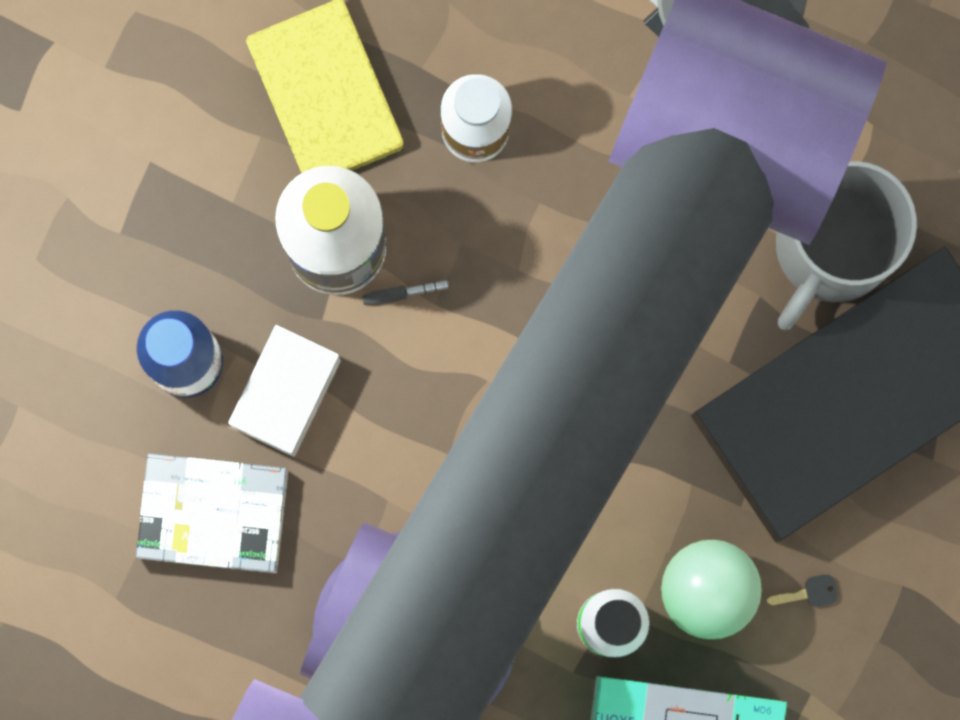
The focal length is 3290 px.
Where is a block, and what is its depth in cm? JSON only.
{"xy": [285, 391], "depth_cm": 220.1}
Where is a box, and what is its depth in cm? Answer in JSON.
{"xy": [844, 400], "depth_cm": 221.2}
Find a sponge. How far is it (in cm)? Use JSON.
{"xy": [325, 90], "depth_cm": 224.1}
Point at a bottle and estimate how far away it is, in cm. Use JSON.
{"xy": [476, 118], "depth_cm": 215.0}
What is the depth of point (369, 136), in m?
2.24
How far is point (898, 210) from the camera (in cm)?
220.0
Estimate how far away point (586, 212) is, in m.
2.26
